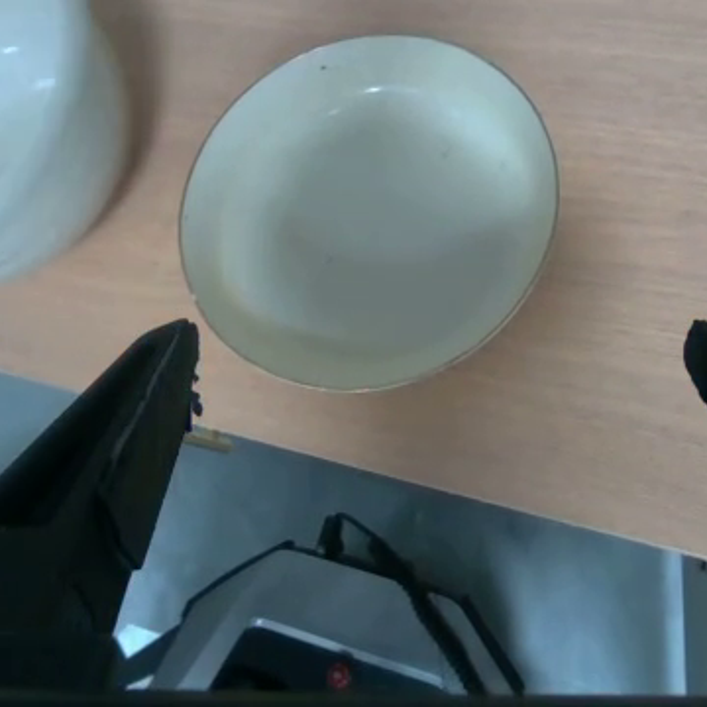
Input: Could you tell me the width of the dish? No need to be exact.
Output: 15 centimeters
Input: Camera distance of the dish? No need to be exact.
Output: 26 centimeters
